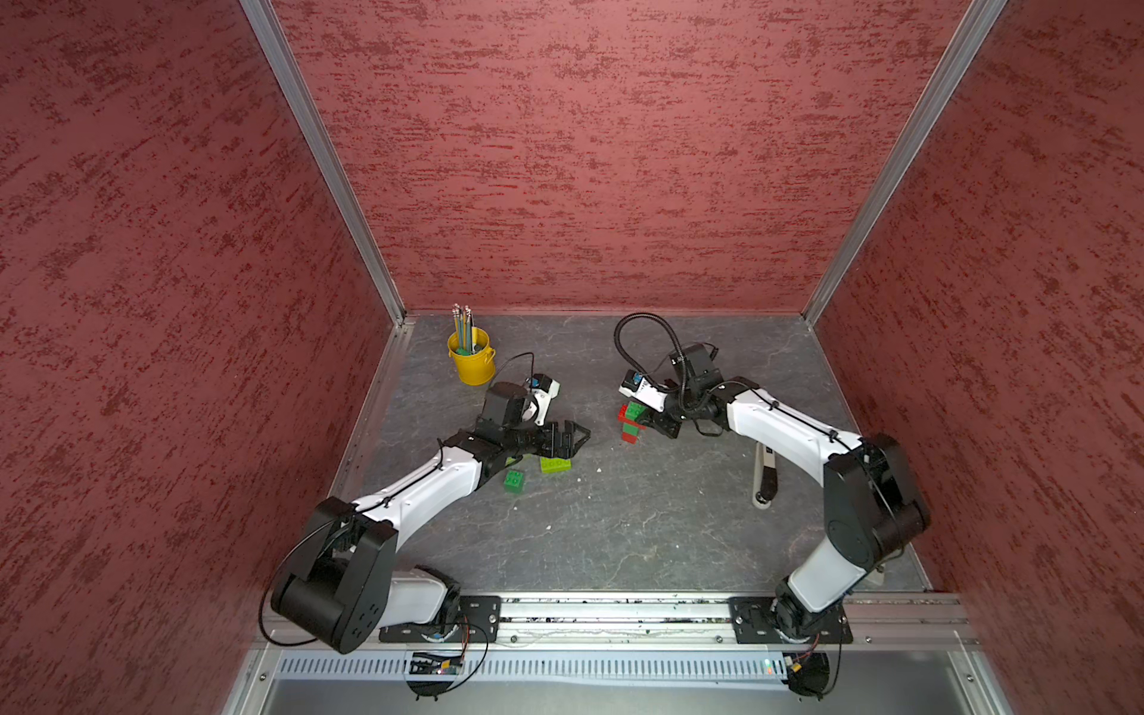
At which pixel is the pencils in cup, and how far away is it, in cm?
(464, 328), 100.8 cm
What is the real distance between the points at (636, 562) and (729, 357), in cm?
57.7
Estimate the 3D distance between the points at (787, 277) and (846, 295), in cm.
14.9
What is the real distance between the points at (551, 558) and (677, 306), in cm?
75.4
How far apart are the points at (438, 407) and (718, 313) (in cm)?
82.0
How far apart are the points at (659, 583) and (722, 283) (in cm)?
75.6
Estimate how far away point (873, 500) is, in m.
0.468
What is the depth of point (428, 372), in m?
1.101
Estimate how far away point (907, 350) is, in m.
0.900
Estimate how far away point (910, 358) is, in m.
0.896
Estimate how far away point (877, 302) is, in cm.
99.9
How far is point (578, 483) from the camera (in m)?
0.922
